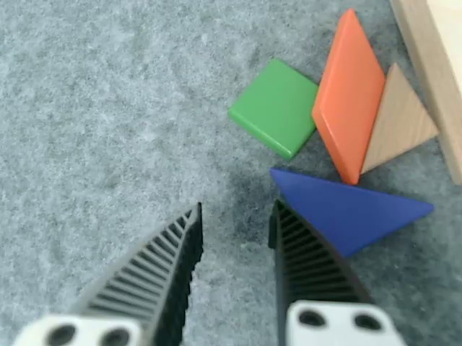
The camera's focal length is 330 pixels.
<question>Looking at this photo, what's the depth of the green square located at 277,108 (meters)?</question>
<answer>0.13 meters</answer>
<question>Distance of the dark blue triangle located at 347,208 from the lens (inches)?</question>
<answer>5 inches</answer>
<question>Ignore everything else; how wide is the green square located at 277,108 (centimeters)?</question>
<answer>3 centimeters</answer>
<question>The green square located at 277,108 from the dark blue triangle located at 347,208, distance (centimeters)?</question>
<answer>5 centimeters</answer>
